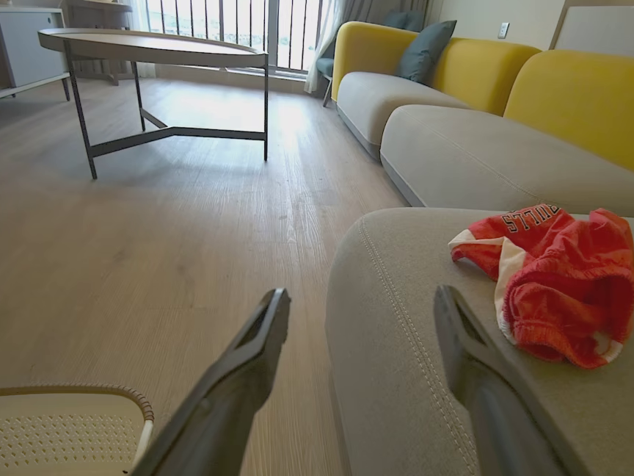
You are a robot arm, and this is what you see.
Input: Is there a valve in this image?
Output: nope
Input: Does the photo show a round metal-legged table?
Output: yep
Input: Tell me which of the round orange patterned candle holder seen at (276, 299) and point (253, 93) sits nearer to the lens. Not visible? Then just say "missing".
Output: missing
